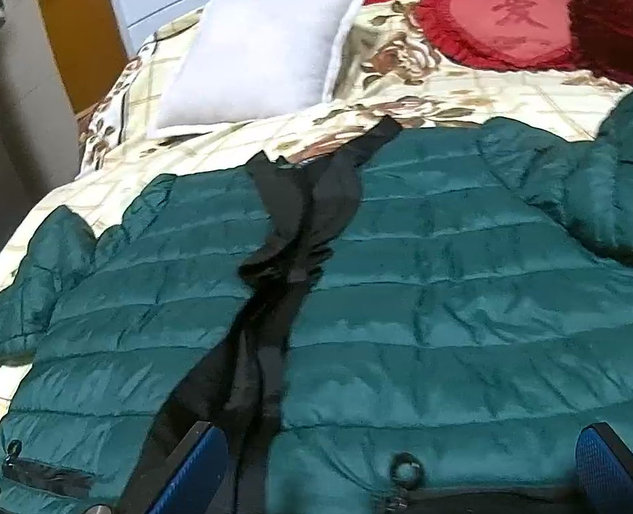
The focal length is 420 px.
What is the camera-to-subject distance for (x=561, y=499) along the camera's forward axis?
10.9cm

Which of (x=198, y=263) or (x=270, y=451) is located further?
(x=198, y=263)

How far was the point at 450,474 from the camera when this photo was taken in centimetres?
13.2

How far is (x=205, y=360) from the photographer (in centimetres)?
20.3

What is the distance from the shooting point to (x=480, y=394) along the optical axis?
0.157 metres

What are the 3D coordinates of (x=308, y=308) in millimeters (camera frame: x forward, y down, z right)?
(233, 29, -5)

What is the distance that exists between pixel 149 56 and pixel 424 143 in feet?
3.111

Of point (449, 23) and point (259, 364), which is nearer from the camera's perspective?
point (259, 364)

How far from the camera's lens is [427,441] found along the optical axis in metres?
0.146

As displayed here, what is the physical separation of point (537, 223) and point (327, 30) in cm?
70.8

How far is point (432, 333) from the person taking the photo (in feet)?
0.642

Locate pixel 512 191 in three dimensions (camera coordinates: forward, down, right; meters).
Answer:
(0.282, -0.052, 0.143)

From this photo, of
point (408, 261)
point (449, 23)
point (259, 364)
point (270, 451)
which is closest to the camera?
point (270, 451)

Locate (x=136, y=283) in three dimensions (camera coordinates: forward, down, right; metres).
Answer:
(0.316, 0.017, -0.147)

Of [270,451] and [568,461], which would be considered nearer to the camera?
[568,461]

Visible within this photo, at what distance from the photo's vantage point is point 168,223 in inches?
15.32

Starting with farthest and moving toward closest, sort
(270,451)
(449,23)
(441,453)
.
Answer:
(449,23), (270,451), (441,453)

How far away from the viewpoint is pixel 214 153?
63.7 centimetres

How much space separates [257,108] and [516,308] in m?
0.687

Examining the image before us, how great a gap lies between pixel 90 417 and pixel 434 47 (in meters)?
1.012

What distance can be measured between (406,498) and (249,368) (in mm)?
104

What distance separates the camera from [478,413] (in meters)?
0.149

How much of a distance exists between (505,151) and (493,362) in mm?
217
